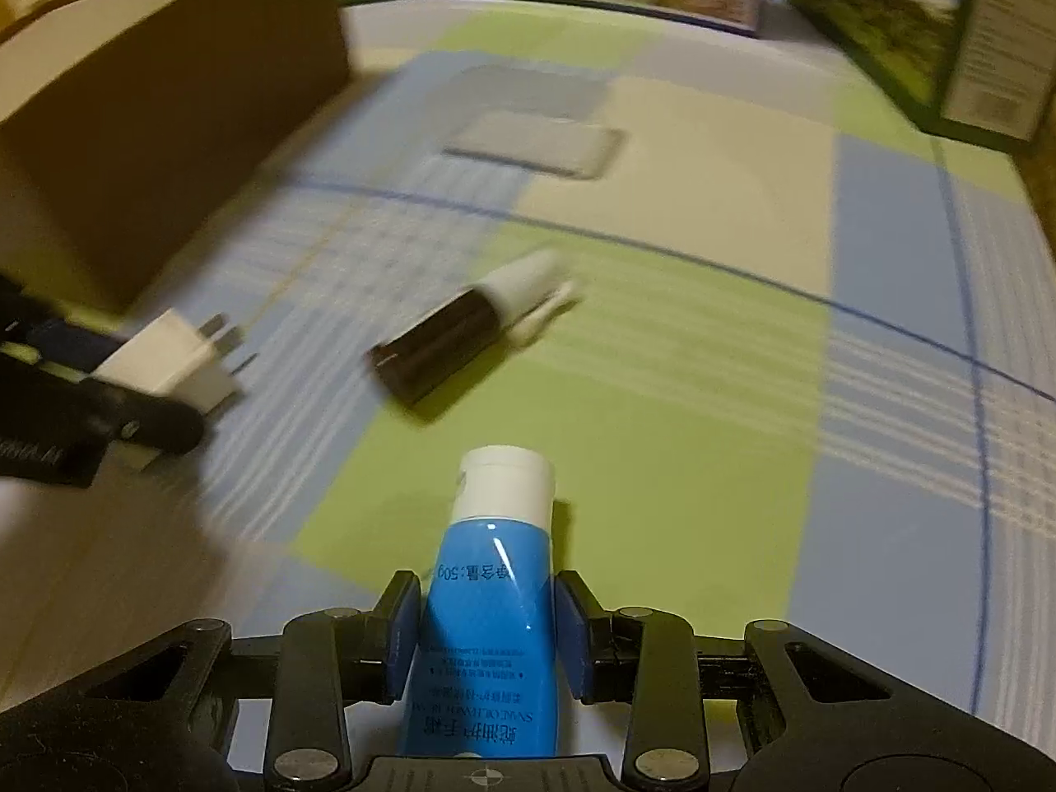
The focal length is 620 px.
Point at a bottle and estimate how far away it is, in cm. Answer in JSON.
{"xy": [485, 663], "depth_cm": 11.6}
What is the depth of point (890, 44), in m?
0.306
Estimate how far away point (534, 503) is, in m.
0.142
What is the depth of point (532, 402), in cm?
21.0
